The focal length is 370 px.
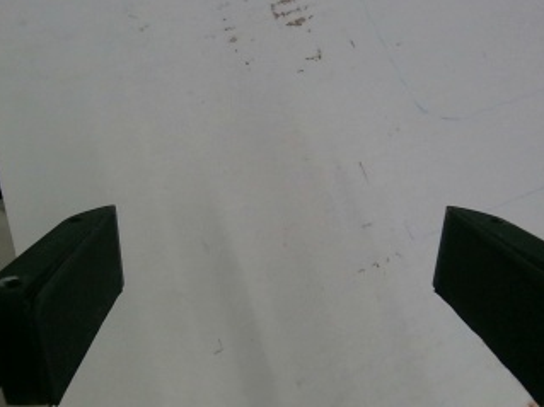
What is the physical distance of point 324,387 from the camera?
232mm

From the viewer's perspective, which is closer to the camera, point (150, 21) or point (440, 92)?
point (150, 21)

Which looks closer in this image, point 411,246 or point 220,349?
point 220,349

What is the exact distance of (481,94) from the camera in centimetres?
30.9

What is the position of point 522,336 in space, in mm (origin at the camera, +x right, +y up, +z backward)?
(48, -25, -74)

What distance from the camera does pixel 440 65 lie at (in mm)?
310

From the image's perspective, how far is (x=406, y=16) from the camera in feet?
1.039

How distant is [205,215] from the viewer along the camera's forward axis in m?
0.246

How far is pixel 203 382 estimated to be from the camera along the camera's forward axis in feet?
0.723

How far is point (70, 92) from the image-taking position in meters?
0.251

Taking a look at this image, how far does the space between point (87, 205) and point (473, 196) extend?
10.74 inches

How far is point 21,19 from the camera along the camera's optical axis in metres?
0.257

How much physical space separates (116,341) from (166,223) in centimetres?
7.8

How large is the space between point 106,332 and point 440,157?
263mm

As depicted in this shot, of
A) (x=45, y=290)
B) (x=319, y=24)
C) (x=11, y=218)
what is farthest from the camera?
(x=319, y=24)

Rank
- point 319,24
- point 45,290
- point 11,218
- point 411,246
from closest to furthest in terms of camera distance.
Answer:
1. point 45,290
2. point 11,218
3. point 411,246
4. point 319,24

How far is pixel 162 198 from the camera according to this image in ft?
0.800

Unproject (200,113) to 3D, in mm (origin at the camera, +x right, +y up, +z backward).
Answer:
(-52, 65, -263)

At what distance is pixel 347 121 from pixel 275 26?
96 mm

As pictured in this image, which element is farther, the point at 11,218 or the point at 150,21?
the point at 150,21

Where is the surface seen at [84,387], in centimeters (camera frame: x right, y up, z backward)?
(-11.0, -10.8, -20.9)

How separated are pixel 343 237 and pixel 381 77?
13.3cm

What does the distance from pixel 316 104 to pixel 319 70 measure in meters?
0.030
